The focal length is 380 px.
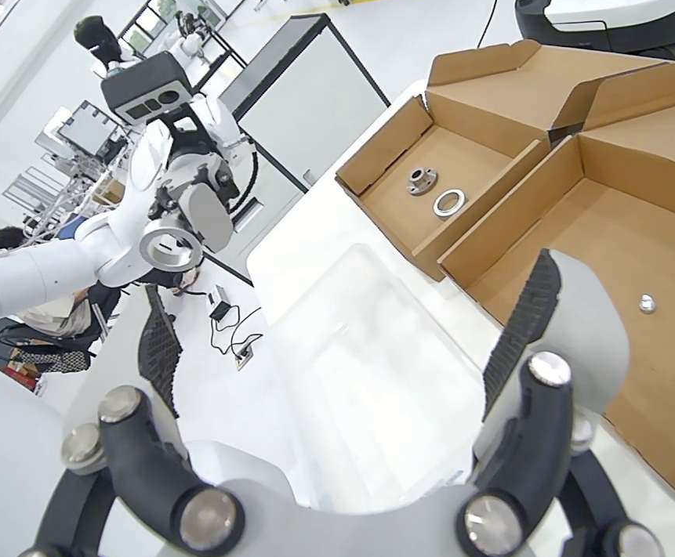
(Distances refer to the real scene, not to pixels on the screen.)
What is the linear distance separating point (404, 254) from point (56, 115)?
6753mm

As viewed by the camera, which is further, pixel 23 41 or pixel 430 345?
pixel 23 41

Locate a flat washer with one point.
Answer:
[450,203]

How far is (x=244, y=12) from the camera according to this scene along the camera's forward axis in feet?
15.231

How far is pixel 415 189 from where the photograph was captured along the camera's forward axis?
62.4 centimetres

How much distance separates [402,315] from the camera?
1.696 feet

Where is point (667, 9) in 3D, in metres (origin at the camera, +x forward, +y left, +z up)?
(0.993, -1.007, 0.823)

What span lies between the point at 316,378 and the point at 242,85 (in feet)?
2.712

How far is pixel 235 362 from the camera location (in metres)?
2.112

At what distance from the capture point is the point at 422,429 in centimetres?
41.7

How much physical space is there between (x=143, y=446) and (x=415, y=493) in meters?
0.388

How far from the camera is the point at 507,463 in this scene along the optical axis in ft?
0.204

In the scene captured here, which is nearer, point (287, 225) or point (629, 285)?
point (629, 285)

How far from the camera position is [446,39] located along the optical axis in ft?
7.772

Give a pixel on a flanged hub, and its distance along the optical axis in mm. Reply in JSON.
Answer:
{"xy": [421, 178], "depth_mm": 621}

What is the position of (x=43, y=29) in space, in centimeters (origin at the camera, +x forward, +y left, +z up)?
(488.0, 397.8, 334.8)

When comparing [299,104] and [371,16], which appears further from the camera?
[371,16]

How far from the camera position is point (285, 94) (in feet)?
3.060

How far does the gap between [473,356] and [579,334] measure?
1.203 ft
